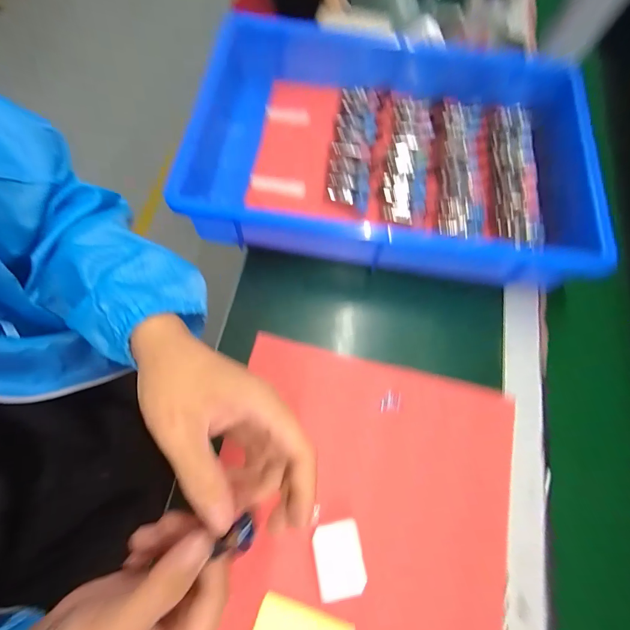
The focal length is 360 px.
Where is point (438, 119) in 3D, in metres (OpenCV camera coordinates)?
(0.155, -0.245, 0.463)

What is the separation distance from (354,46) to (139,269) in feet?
1.34

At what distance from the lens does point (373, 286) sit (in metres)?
0.46

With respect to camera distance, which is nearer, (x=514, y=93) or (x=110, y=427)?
(x=110, y=427)

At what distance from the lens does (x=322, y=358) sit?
0.36 metres

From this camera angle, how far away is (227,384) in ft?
0.69

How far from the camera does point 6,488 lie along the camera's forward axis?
26.3 cm

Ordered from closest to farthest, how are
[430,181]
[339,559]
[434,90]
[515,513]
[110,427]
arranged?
1. [339,559]
2. [515,513]
3. [110,427]
4. [430,181]
5. [434,90]

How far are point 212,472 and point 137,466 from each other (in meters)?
0.26

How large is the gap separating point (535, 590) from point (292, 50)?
24.99 inches

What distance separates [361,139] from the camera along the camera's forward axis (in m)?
0.45

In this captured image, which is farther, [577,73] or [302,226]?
[577,73]

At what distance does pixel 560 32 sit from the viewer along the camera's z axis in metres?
0.43

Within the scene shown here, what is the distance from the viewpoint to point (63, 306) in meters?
0.30

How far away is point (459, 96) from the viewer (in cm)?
47.7

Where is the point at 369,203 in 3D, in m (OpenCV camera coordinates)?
(0.063, -0.129, 0.422)

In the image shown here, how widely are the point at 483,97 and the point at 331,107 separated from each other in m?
0.20

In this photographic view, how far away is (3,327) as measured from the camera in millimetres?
249

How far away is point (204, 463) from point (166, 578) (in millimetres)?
64

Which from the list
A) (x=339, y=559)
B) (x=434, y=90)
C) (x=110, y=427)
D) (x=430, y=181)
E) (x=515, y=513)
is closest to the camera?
(x=339, y=559)

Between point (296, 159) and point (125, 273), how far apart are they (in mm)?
298

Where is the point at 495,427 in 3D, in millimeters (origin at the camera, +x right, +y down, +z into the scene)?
(172, 109, 343)
